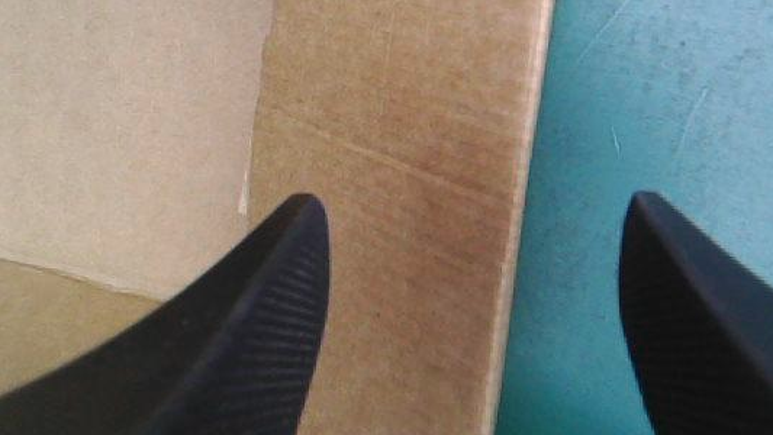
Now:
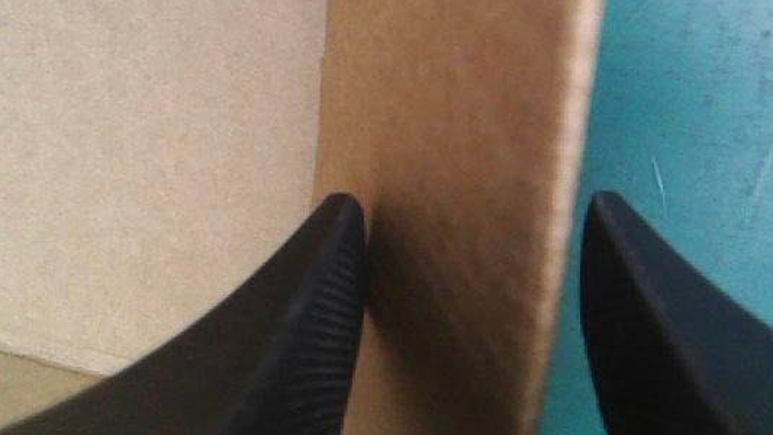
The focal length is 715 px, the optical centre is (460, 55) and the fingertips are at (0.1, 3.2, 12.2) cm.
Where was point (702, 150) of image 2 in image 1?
[644, 121]
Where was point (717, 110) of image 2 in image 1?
[653, 94]
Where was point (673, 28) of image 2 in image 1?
[625, 39]
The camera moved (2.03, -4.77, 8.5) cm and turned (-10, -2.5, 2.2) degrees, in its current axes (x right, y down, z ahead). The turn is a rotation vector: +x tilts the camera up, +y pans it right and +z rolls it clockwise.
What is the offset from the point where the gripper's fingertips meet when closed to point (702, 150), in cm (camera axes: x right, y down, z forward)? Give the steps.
In image 1: (644, 121)
Lens distortion: small
Without the rotation = (644, 121) rotated by (10, 2.5, -2.2) degrees = (678, -12)
Disparity in y = -12 - 150 = -162 px
Pixels from centre = -12 - 55 = -67 px
Depth = (focal length * move down - pixels from centre * move ahead) / disparity = (715 * (-4.77) - (-67) * 8.5) / (-162) = (-3410.55 - (-569.5)) / (-162) = -2841.05 / (-162) = 17.5 cm
Right of the camera = (x - centre x) * depth / focal length = (702 - 460) * 17.5 / 715 = 5.9 cm
Down from the camera = (y - centre y) * depth / focal length = (150 - 55) * 17.5 / 715 = 2.3 cm
From the fingertips = (right, down, depth) - fingertips = (5.9, 2.3, 17.5) - (0.1, 3.2, 12.2) = (5.8, -0.9, 5.3) cm
Between the fingers? no
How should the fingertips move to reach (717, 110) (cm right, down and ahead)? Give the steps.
In image 1: (653, 94)
Lens distortion: small
Without the rotation = (653, 94) rotated by (10, 2.5, -2.2) degrees = (687, -40)
Disparity in y = -40 - 110 = -150 px
Pixels from centre = -40 - 55 = -95 px
Depth = (focal length * move down - pixels from centre * move ahead) / disparity = (715 * (-4.77) - (-95) * 8.5) / (-150) = (-3410.55 - (-807.5)) / (-150) = -2603.05 / (-150) = 17.4 cm
Right of the camera = (x - centre x) * depth / focal length = (717 - 460) * 17.4 / 715 = 6.3 cm
Down from the camera = (y - centre y) * depth / focal length = (110 - 55) * 17.4 / 715 = 1.3 cm
From the fingertips = (right, down, depth) - fingertips = (6.3, 1.3, 17.4) - (0.1, 3.2, 12.2) = (6.2, -1.9, 5.2) cm
Between the fingers? no
